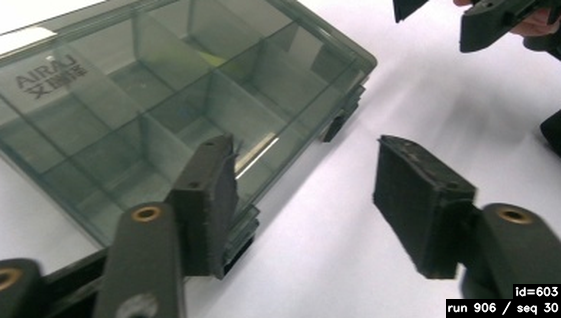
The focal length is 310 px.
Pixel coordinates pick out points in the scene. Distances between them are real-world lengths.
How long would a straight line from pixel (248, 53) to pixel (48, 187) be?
13 cm.
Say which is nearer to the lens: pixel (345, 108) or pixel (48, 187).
Pixel (48, 187).
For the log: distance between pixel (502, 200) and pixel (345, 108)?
16 cm.
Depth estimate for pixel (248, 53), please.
19 cm.
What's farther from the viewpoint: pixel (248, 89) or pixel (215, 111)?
Pixel (248, 89).
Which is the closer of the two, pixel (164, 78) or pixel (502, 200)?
Pixel (164, 78).
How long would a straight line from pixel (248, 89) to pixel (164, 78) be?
6 cm.
